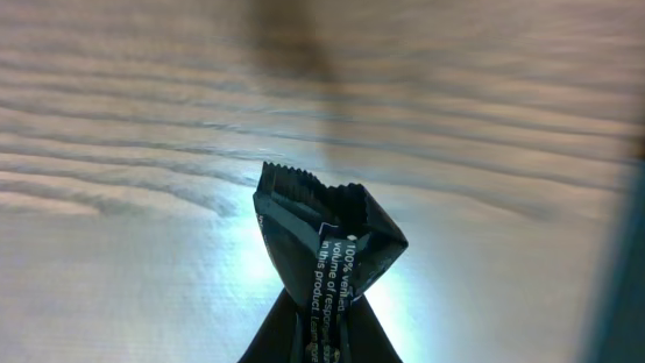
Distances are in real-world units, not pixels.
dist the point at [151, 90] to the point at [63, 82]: 0.041 meters
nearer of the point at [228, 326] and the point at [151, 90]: the point at [151, 90]
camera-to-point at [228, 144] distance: 0.183 meters
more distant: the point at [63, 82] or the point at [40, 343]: the point at [40, 343]
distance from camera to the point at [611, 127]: 0.187 meters
